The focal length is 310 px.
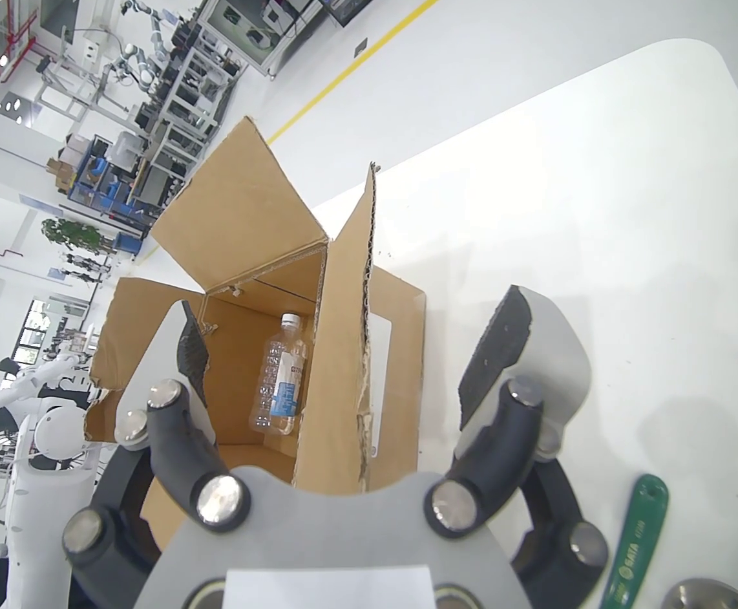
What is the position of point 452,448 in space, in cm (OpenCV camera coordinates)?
(8.2, 14.5, 31.8)

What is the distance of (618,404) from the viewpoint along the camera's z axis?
0.788 ft

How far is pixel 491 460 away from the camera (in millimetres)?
69

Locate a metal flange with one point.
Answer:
(705, 608)

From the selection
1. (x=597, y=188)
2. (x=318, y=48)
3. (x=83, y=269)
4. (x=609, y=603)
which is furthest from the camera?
(x=83, y=269)

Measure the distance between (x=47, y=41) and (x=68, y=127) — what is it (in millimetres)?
1517

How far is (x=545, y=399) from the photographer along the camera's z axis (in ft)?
0.270

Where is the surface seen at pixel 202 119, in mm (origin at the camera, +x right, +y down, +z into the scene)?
(-2449, -2697, 4187)

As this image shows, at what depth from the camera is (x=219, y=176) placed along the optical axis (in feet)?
0.900

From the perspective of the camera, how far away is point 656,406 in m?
0.224

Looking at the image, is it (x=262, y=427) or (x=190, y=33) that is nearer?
(x=262, y=427)

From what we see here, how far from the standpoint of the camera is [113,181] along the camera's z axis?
173.15 inches

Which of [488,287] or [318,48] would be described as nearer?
[488,287]

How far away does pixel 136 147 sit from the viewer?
14.134ft

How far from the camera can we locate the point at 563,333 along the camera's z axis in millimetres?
85

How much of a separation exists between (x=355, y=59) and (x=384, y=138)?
3.037 feet

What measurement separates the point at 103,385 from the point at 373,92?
1936mm

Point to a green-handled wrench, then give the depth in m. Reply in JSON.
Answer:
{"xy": [634, 542], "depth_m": 0.207}

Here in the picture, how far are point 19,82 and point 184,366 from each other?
7722 millimetres
